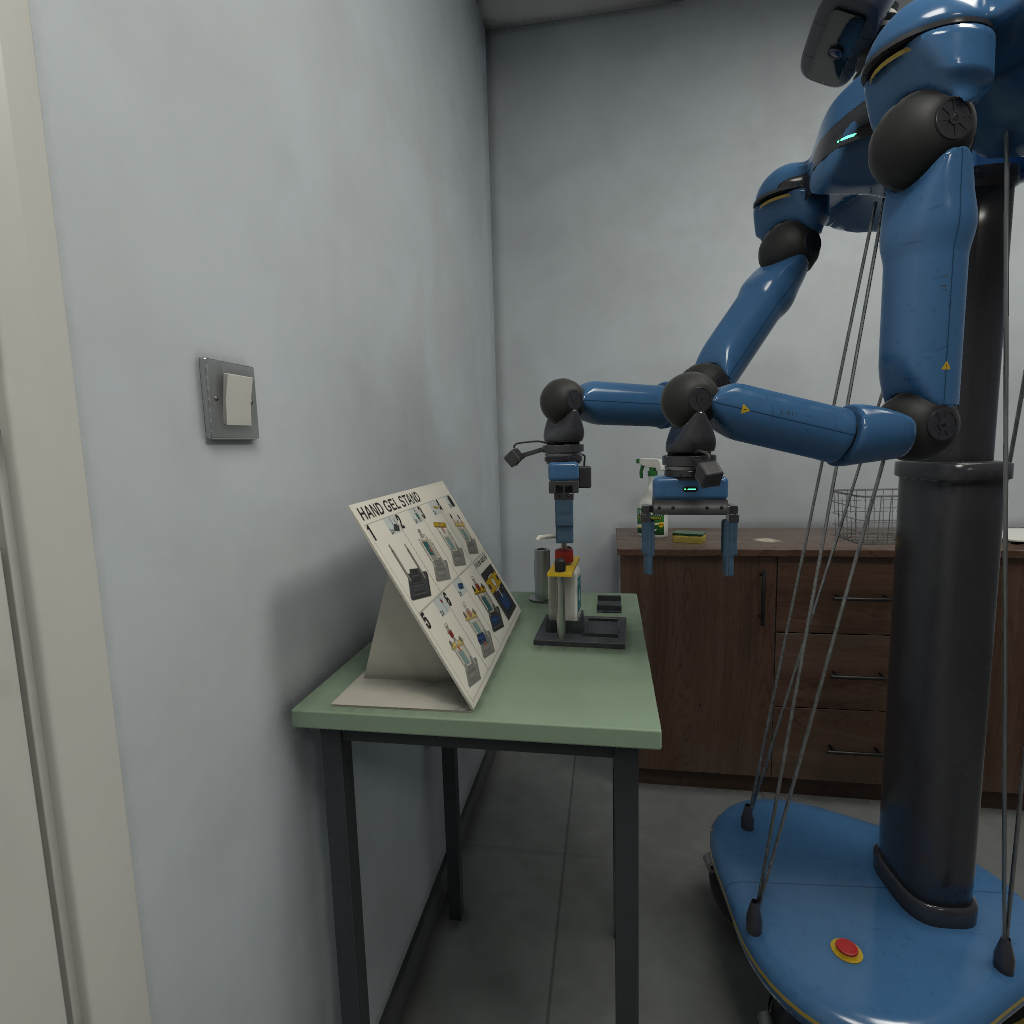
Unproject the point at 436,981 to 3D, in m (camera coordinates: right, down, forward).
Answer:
(-0.161, 1.002, 1.212)

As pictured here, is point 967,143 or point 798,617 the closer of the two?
point 967,143

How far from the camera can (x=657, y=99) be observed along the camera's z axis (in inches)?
77.62

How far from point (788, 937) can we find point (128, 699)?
3.644 feet

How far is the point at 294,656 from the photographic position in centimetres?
77.9

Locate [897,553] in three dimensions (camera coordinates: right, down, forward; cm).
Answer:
(71.1, 7.7, 104.9)

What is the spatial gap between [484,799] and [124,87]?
1.87 m

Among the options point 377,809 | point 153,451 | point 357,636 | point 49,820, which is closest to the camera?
point 49,820

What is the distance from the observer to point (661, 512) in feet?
2.49

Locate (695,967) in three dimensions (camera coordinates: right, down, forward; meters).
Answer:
(0.396, 0.984, 1.228)

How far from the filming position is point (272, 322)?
0.73m

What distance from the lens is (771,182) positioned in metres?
1.11

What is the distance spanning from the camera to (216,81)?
63.0cm

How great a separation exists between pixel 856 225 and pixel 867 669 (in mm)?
1227

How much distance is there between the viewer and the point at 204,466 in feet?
1.99

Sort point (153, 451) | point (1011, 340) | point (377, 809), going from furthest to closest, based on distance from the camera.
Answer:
point (1011, 340)
point (377, 809)
point (153, 451)

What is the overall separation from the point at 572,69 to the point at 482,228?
2.164 ft

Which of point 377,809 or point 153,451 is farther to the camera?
point 377,809

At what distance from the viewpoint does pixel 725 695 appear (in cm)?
177.2

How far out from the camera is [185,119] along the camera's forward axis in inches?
22.98

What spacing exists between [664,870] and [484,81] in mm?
2580

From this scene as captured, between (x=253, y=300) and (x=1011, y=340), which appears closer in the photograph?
(x=253, y=300)

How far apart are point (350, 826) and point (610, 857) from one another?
1.05 metres
